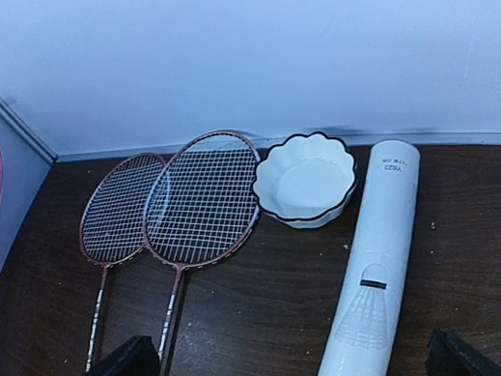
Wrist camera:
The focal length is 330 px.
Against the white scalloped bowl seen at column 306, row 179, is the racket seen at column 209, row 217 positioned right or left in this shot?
Left
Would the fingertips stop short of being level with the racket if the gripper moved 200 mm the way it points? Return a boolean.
True
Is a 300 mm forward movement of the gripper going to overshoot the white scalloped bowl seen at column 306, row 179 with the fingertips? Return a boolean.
False
